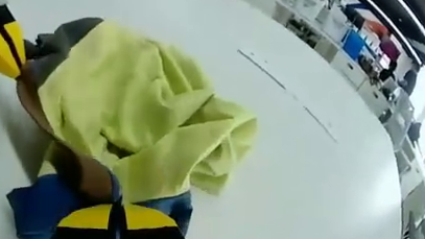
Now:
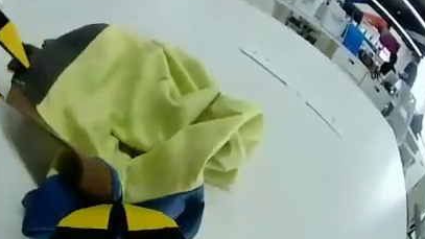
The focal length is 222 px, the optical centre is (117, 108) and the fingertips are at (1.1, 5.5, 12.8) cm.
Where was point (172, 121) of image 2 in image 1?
[162, 123]
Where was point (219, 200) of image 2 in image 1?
[208, 205]
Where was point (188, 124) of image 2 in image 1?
[177, 126]
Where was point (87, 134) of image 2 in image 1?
[79, 133]
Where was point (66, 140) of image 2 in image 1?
[61, 138]
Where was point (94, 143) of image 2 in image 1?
[86, 142]
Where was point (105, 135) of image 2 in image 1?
[96, 134]
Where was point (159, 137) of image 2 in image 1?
[147, 138]
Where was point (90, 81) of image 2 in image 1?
[83, 79]
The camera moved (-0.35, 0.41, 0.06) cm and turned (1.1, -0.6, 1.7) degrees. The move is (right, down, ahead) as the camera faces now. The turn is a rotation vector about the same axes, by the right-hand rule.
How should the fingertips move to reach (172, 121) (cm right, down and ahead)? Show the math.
Match in image 1: (162, 123)
Lens distortion: small
Corrected for the turn = (162, 123) rotated by (-1.1, 0.6, -1.7) degrees = (165, 126)
Shift in x = 165 − 172 = -7 px, too small to triangulate
Depth ≈ 16.7 cm
Right of the camera ≈ 4.3 cm
Down from the camera ≈ 1.0 cm
From the fingertips = (right, down, depth) − fingertips = (4.3, 1.0, 16.7) − (1.1, 5.5, 12.8) = (3.2, -4.5, 3.9) cm
Is that point where the fingertips would close? no
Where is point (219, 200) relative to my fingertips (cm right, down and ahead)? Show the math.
Match in image 1: (208, 205)
Lens distortion: too large to triangulate
Depth ≈ 17.1 cm
Right of the camera ≈ 9.2 cm
Down from the camera ≈ 8.3 cm
From the fingertips = (right, down, depth) − fingertips = (9.2, 8.3, 17.1) − (1.1, 5.5, 12.8) = (8.1, 2.8, 4.3) cm
Is that point where the fingertips would close? no
